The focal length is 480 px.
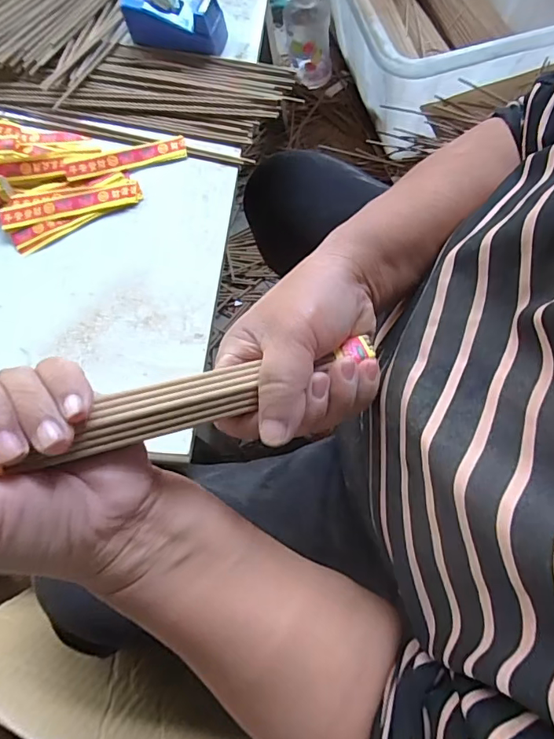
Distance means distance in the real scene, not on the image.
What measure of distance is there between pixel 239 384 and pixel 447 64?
0.640 meters

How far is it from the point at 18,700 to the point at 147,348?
0.914 ft

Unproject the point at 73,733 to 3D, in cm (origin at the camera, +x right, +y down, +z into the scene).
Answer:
(-14.7, 26.5, 40.6)

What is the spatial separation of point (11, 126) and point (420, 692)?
0.580m

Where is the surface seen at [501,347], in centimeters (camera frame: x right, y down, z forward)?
(10.4, -1.1, 21.2)

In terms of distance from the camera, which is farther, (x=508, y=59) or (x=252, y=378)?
(x=508, y=59)

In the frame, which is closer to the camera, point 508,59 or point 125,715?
point 125,715

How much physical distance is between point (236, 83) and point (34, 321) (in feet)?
1.024

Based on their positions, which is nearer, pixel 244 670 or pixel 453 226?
pixel 244 670

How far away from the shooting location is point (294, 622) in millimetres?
248

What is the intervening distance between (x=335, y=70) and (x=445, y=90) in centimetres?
40.4

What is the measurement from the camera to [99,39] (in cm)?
51.5

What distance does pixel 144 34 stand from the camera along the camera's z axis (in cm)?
49.6

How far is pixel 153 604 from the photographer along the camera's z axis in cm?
23.5

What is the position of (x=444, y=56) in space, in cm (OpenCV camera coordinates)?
(23.5, -44.1, 60.9)

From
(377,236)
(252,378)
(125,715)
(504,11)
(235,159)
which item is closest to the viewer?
(252,378)

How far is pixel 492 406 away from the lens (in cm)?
20.2

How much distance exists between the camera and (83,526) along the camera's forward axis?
213 millimetres

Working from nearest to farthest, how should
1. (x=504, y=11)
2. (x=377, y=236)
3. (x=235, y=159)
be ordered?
1. (x=377, y=236)
2. (x=235, y=159)
3. (x=504, y=11)

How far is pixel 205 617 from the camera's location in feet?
0.785

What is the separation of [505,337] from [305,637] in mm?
172

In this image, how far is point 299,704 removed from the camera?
238 millimetres

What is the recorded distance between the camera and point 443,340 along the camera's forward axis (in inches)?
9.15
